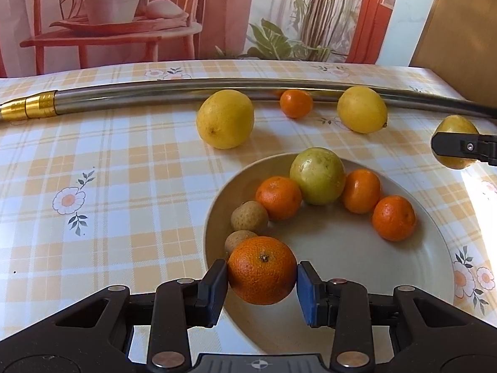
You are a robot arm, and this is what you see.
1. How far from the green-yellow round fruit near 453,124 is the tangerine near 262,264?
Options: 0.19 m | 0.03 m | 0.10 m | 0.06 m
0.19 m
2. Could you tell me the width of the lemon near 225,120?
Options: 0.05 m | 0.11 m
0.05 m
